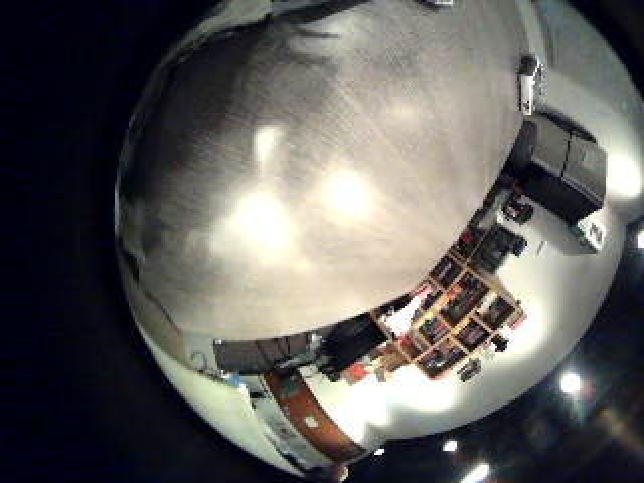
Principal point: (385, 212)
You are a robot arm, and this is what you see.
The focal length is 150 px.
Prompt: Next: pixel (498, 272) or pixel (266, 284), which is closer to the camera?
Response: Pixel (266, 284).

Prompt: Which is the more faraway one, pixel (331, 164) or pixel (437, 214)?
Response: Pixel (437, 214).

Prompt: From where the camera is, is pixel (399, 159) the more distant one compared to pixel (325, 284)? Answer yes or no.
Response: No.

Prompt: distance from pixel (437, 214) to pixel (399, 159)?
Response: About 14.8cm.

